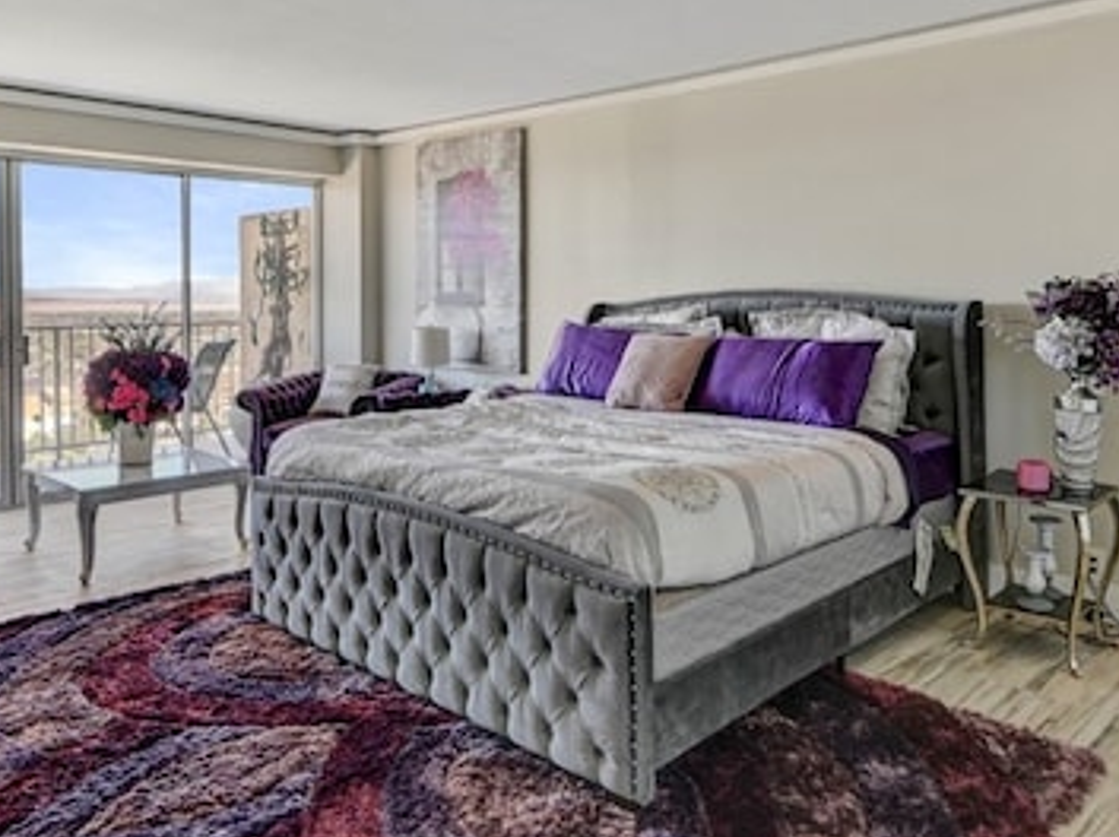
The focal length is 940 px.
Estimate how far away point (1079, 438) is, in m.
3.471
